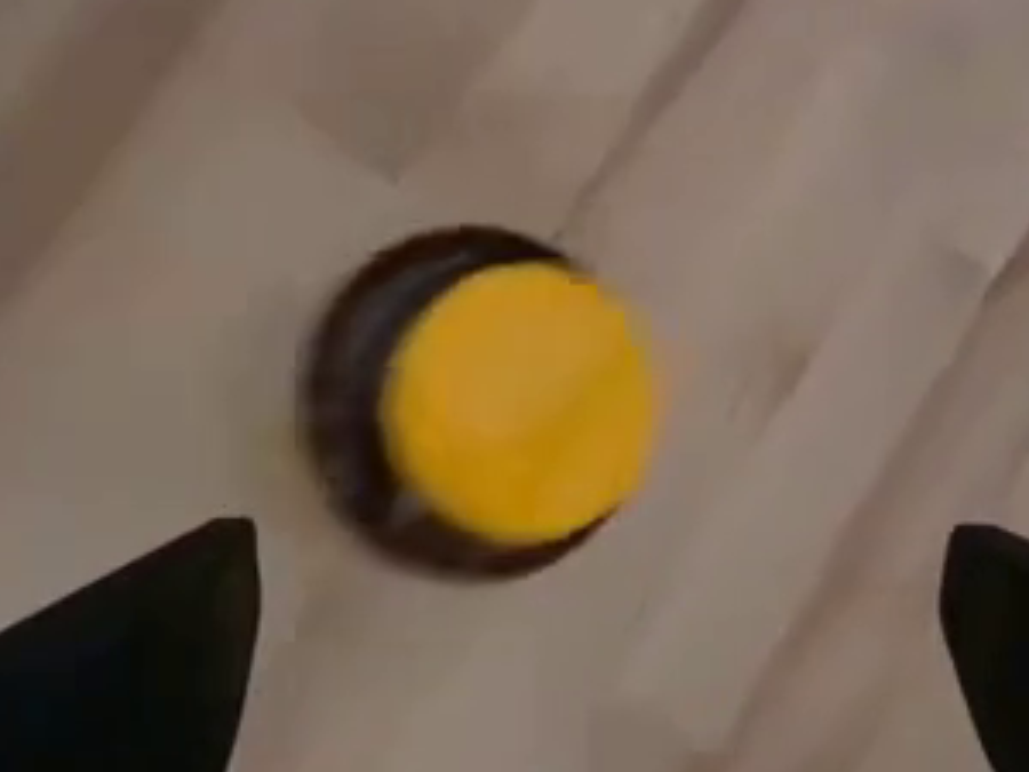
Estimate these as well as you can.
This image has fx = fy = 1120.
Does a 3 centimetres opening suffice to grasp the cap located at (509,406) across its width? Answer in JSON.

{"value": false}

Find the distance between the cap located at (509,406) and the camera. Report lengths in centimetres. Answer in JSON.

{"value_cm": 18.3}

